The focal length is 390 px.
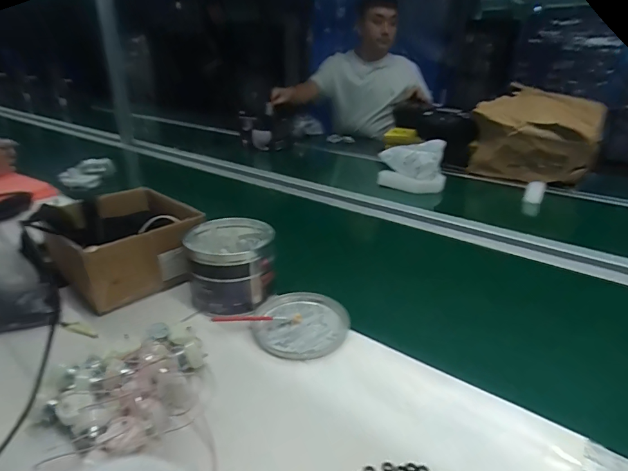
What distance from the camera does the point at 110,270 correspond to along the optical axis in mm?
531

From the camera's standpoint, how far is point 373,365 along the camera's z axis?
0.48 m

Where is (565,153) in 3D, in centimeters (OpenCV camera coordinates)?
(67.5, -22.0, 104.4)

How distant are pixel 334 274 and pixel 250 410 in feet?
2.19

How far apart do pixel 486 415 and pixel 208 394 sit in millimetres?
299

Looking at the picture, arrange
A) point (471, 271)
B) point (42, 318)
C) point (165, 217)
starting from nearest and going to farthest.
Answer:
point (42, 318) < point (165, 217) < point (471, 271)

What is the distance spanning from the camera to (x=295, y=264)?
112.4 cm

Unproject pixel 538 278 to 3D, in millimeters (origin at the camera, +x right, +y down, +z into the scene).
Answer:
(445, 85, 774)

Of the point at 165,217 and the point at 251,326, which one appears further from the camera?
the point at 165,217

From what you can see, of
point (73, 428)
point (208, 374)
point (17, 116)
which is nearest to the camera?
point (73, 428)

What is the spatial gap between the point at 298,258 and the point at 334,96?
1.18 meters

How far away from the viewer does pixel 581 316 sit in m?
0.77

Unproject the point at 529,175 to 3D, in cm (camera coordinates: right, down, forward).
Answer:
(63.6, -17.6, 115.3)

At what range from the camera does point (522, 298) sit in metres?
0.80

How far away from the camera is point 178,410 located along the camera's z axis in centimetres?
40.1

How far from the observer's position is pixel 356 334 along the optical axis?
0.52 metres

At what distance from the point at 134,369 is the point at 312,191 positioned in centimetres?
71.5

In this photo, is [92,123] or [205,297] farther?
[92,123]

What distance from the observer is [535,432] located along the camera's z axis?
1.280 ft

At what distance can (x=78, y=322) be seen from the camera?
527 millimetres

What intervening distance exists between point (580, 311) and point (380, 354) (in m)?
0.52

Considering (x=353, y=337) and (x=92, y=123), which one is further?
(x=92, y=123)

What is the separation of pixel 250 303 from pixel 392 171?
70.6cm
